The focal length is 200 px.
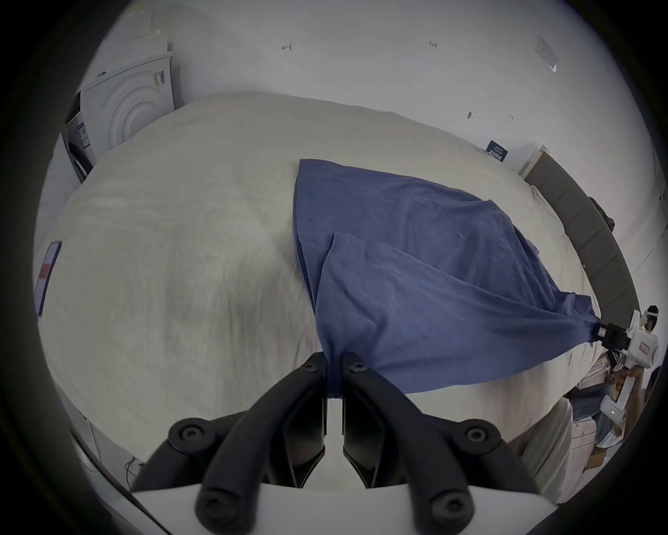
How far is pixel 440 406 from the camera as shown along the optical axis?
0.15 meters

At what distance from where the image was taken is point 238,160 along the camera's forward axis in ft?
0.93

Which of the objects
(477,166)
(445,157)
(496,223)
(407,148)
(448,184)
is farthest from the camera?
(477,166)

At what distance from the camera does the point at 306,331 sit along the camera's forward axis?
0.566 ft

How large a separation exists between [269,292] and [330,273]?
6.2 centimetres

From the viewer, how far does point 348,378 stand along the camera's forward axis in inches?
3.09

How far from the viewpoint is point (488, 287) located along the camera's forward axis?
21.3cm

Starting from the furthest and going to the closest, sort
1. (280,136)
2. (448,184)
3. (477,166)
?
1. (477,166)
2. (448,184)
3. (280,136)

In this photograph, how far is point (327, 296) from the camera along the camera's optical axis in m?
0.17

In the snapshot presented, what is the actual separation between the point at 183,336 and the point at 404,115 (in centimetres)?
115.9

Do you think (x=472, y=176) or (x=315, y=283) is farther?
(x=472, y=176)

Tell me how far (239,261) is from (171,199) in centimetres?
17.4

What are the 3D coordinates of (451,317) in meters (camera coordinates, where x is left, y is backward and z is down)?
(-0.128, -0.189, 0.055)

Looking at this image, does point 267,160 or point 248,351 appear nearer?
point 248,351

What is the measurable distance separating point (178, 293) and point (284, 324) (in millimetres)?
118

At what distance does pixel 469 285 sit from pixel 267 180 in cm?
31.3

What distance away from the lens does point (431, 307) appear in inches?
7.45

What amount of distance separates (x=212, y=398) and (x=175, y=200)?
264 mm

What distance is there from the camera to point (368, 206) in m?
0.26

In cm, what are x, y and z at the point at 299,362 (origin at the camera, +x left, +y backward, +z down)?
(3.0, -15.8, 8.2)

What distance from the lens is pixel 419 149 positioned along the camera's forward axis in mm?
475

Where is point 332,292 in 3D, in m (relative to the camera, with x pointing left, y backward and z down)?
(0.002, -0.171, 0.021)

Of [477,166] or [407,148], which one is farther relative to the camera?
[477,166]
